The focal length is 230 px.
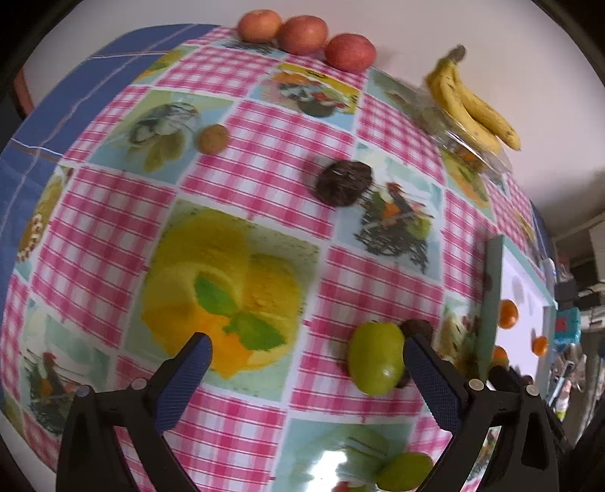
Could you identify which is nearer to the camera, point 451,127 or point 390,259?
point 390,259

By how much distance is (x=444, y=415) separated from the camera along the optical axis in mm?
63

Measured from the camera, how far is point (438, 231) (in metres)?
0.213

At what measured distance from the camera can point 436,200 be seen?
22.1 centimetres

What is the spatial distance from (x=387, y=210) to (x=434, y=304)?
0.097 metres

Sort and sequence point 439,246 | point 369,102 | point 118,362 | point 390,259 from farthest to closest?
point 369,102 > point 439,246 > point 390,259 > point 118,362

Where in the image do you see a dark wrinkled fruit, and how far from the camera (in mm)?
[344,181], 153 mm

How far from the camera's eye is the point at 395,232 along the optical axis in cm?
19.4

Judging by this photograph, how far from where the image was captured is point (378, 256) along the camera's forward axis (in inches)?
7.18

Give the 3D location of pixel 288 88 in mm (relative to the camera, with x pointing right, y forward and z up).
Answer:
(-20, 203, 198)

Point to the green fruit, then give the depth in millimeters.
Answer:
(374,357), 127 millimeters

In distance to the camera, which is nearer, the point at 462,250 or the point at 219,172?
the point at 219,172

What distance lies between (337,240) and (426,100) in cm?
25.9

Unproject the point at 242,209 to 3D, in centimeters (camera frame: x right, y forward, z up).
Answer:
(-4.6, 16.0, 4.1)

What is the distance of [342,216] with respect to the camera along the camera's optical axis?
0.599ft

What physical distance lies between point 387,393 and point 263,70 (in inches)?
14.18

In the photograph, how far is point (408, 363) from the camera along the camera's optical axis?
100 mm

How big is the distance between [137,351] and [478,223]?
1.221ft

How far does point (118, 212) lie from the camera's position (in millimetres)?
131
